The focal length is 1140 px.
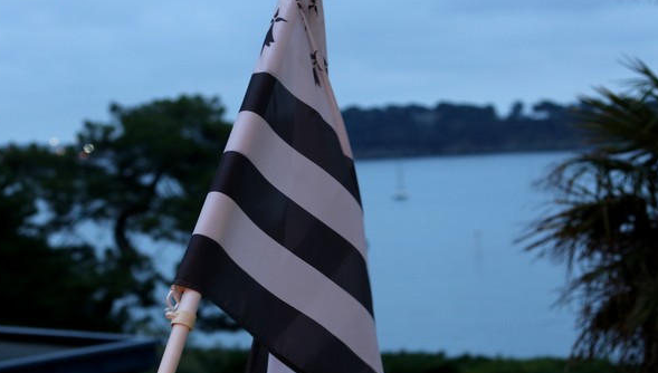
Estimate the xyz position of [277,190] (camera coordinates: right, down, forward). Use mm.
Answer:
(-146, 11, 3246)

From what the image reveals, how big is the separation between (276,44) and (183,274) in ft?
2.47

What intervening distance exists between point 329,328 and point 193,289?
48 centimetres

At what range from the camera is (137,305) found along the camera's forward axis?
130ft

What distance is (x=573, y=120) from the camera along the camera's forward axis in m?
9.59

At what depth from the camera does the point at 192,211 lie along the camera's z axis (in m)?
39.0

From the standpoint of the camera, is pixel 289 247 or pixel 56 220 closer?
pixel 289 247

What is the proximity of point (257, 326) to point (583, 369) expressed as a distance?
22095mm

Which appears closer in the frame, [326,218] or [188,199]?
[326,218]

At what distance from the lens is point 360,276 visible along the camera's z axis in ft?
11.0

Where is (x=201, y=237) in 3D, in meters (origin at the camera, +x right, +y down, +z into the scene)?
(-0.33, 0.13, 2.95)

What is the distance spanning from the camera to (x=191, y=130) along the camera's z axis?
41283 mm

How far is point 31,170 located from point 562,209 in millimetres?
37201

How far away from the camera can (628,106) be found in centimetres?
929

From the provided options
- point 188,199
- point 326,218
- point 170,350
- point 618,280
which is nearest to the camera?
point 170,350

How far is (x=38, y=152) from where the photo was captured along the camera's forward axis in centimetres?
4366

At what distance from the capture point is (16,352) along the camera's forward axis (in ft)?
43.4

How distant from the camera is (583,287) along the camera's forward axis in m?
9.08

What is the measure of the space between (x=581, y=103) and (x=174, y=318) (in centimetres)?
721

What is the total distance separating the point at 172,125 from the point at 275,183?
124 feet

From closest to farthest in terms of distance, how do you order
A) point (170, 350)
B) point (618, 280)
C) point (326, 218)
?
point (170, 350) → point (326, 218) → point (618, 280)

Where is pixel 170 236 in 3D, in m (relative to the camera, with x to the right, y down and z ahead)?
(-5.41, 1.70, 38.96)

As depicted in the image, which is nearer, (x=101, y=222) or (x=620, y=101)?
(x=620, y=101)
